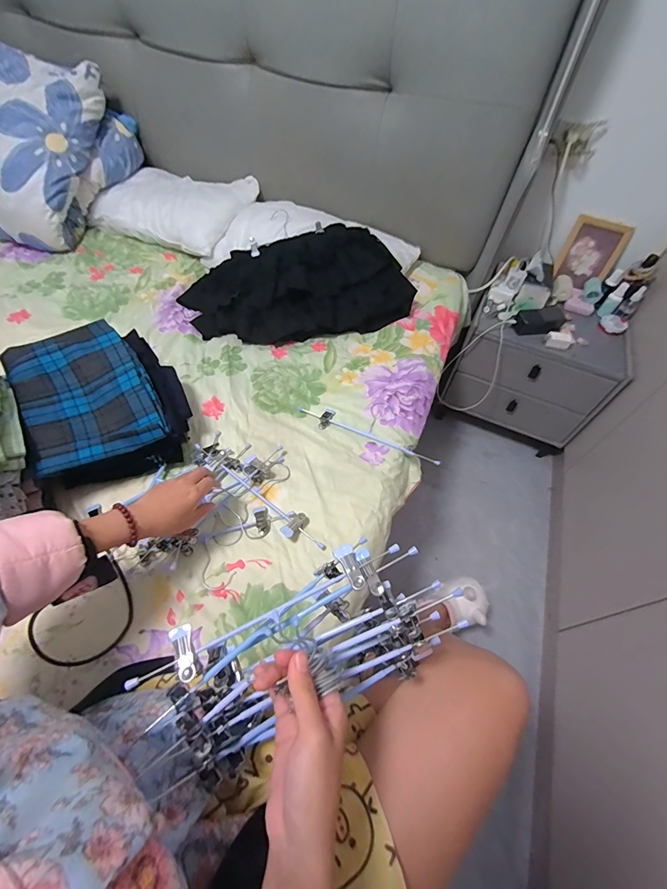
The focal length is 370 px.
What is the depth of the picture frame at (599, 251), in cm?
110.7
